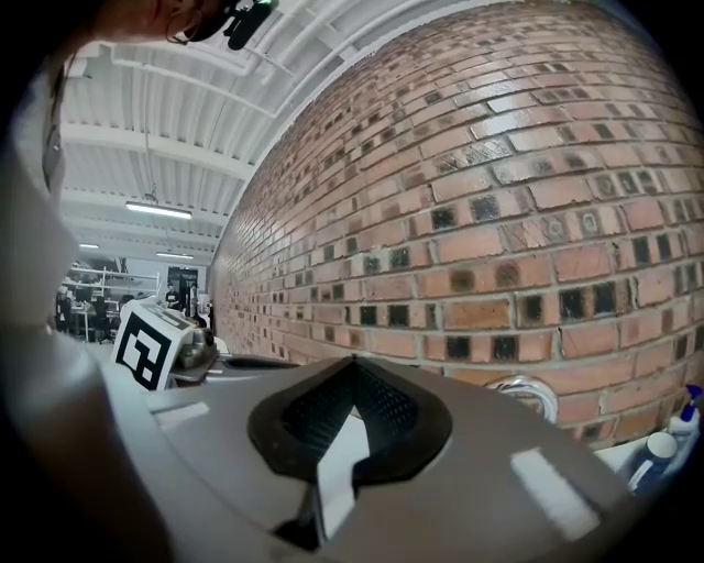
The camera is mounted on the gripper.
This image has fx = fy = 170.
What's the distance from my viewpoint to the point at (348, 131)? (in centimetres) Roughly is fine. 49
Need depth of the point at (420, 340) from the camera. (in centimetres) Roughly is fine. 30
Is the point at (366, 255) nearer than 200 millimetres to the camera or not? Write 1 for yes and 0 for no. 0
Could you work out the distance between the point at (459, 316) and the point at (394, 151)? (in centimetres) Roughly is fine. 42
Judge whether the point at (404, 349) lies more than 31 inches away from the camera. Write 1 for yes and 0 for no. 0
